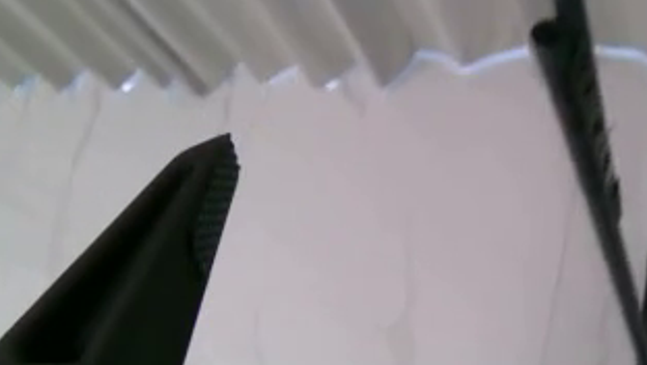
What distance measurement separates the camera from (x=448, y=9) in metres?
1.331

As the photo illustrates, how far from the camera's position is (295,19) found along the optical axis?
4.855 ft

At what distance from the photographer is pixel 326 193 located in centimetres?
145.0

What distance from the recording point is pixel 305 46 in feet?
5.021

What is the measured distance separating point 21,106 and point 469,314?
1.520 m

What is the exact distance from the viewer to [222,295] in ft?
4.667

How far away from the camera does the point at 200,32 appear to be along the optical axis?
161.6 centimetres

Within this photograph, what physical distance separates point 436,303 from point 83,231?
0.905m

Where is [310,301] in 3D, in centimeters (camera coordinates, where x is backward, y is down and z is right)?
(-132.5, 23.1, -1.9)

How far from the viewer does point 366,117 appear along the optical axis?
152.1 centimetres

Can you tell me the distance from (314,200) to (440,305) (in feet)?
1.289

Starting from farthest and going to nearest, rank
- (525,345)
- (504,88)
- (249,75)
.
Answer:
1. (249,75)
2. (504,88)
3. (525,345)

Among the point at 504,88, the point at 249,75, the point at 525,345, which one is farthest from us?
the point at 249,75

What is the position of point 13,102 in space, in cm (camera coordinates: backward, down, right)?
(-212.1, -23.4, -88.5)

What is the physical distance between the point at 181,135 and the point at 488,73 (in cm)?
77.1

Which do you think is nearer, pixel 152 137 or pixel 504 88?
pixel 504 88

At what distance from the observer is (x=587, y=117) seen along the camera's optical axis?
0.490 metres

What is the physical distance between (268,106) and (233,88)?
14.6 cm

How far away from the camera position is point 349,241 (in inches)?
53.41

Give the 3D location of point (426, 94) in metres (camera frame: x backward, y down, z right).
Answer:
(-1.483, -0.197, 0.233)

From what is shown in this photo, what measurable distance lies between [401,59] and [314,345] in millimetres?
661

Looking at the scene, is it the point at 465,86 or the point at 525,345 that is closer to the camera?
the point at 525,345

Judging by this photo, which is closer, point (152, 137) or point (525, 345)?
point (525, 345)
